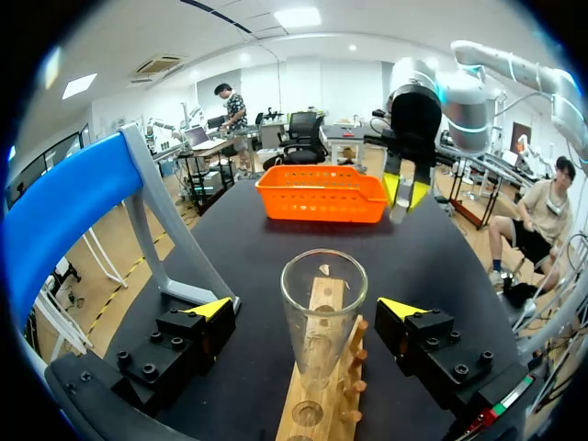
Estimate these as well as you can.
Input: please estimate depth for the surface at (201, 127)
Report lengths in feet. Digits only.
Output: 6.1
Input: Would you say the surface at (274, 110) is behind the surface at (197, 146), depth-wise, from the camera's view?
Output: yes
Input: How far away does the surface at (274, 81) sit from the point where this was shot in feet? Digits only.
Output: 13.0
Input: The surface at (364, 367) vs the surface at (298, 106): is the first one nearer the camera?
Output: yes
